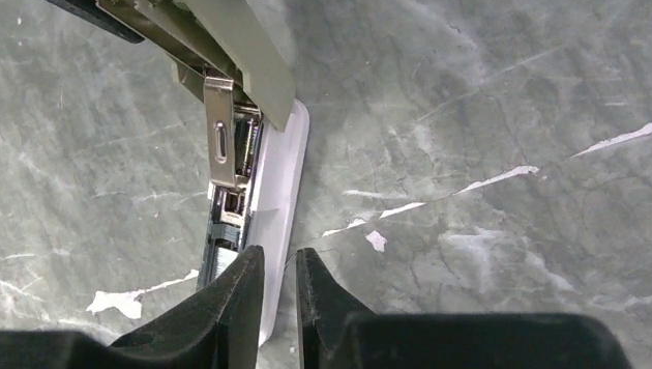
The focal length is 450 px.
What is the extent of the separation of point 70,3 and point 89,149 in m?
0.126

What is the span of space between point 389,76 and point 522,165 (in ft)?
0.189

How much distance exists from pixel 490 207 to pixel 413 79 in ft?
0.180

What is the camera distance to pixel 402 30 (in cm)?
17.1

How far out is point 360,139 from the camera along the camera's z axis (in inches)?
6.98

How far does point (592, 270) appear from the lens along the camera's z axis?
0.520 ft

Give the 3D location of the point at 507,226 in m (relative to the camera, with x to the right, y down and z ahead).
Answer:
(0.065, 0.015, 0.165)

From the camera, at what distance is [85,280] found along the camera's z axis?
0.217 meters

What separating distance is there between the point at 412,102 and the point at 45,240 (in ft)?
0.642

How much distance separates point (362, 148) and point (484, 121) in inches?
1.77

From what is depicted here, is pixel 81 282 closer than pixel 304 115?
No

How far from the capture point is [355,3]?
17.5 centimetres

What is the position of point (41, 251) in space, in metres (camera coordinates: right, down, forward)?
(-0.149, 0.035, 0.224)

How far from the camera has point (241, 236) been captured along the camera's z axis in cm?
16.0

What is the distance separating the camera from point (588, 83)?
0.513ft

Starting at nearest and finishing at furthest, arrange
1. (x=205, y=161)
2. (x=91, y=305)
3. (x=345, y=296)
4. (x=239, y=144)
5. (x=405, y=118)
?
1. (x=345, y=296)
2. (x=239, y=144)
3. (x=405, y=118)
4. (x=205, y=161)
5. (x=91, y=305)

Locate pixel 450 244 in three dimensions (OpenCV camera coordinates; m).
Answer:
(0.046, 0.022, 0.170)

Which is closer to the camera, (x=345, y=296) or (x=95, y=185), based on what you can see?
(x=345, y=296)

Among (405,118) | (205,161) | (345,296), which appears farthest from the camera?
(205,161)

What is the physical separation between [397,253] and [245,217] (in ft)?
0.200

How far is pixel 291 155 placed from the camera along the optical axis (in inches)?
6.80

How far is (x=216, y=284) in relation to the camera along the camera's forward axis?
104 millimetres

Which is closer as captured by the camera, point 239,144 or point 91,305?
point 239,144
